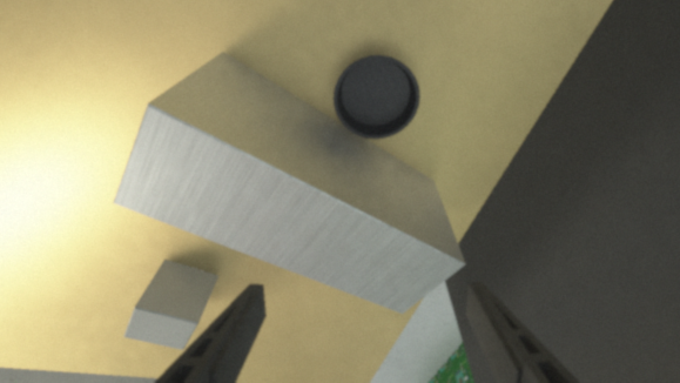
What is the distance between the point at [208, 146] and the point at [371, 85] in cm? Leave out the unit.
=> 12.6
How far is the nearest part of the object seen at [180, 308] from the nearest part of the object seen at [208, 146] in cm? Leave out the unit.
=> 16.4
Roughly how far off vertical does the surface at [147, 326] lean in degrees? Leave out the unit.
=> 90
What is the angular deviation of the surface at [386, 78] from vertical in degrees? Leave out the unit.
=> 90
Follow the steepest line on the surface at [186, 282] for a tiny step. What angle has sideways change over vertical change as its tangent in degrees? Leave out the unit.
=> 0
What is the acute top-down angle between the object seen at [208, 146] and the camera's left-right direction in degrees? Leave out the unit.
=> 32
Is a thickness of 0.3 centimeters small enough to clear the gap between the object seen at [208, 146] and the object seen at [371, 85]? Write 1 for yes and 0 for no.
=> 1
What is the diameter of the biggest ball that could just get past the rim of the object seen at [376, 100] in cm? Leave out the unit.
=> 5.7
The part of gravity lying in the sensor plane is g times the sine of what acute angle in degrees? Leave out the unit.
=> 38
